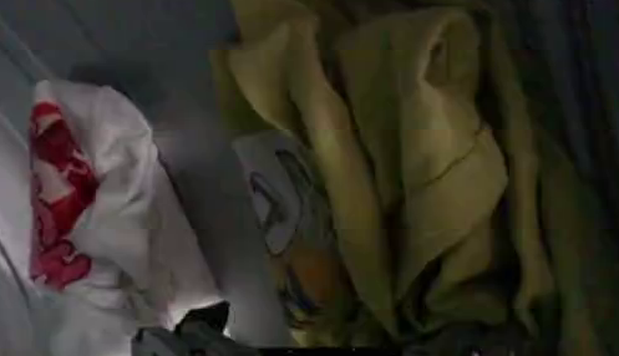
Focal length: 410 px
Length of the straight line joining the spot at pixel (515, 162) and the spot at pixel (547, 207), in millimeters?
18 mm

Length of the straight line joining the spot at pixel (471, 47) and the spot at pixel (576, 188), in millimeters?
55 mm

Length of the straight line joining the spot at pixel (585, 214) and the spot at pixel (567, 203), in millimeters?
8 mm

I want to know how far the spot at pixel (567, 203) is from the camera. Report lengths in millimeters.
127 mm

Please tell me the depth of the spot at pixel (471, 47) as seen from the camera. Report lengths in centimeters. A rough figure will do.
12 cm

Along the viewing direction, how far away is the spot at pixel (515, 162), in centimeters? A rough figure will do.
12 cm

